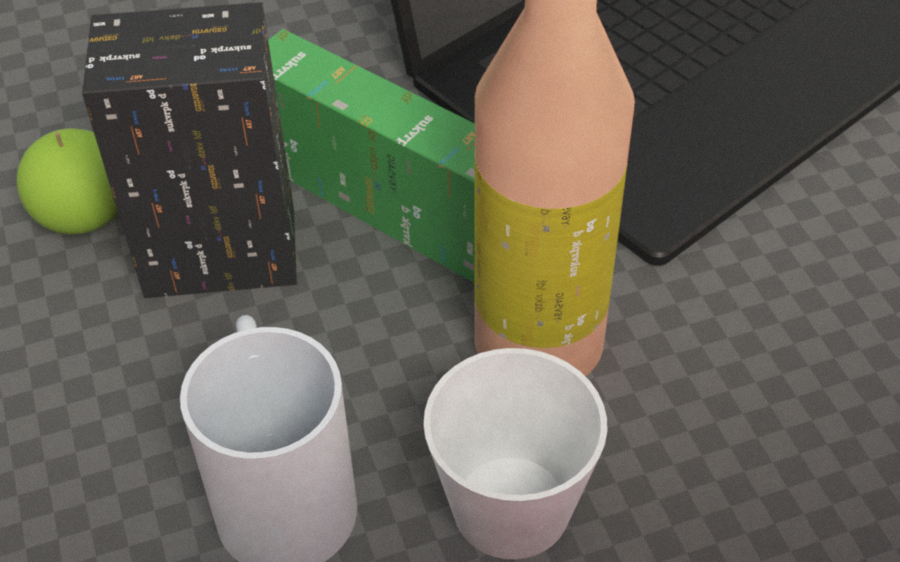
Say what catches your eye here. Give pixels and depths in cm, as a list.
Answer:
- box (377, 151): 76.0 cm
- mug (266, 414): 67.6 cm

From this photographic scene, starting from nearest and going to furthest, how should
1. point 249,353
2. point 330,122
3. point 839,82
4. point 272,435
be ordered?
1. point 249,353
2. point 272,435
3. point 330,122
4. point 839,82

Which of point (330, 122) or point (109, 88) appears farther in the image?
point (330, 122)

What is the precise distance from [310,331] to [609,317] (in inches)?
6.98

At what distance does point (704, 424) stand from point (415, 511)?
16.9cm

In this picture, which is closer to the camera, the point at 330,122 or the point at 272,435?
the point at 272,435

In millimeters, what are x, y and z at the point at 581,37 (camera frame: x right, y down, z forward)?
(58, -108, 571)

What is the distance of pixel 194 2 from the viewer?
0.969 metres

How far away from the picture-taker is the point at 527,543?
64.7 centimetres

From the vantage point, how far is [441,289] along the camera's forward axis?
0.784m

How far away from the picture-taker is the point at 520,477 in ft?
2.274

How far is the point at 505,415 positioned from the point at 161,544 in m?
0.192

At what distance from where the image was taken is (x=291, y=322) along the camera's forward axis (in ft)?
2.524

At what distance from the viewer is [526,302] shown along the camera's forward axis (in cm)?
67.7

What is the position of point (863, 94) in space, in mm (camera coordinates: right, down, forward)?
(280, -126, 875)

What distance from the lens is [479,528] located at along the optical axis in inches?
25.18

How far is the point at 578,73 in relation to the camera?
22.72 inches

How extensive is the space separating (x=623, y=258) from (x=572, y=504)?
211 millimetres
